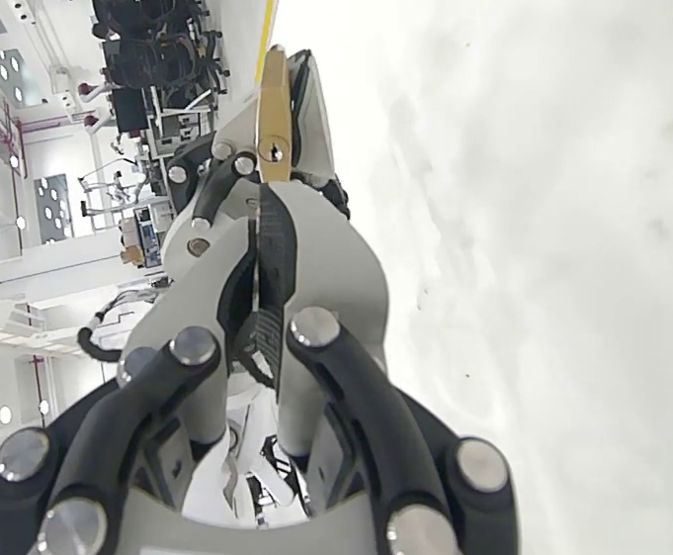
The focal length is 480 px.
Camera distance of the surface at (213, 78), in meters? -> 4.13
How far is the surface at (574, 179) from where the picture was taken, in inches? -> 9
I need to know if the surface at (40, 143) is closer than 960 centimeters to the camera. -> yes
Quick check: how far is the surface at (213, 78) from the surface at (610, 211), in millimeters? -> 4483
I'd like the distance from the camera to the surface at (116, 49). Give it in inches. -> 147
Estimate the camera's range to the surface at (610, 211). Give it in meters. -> 0.22
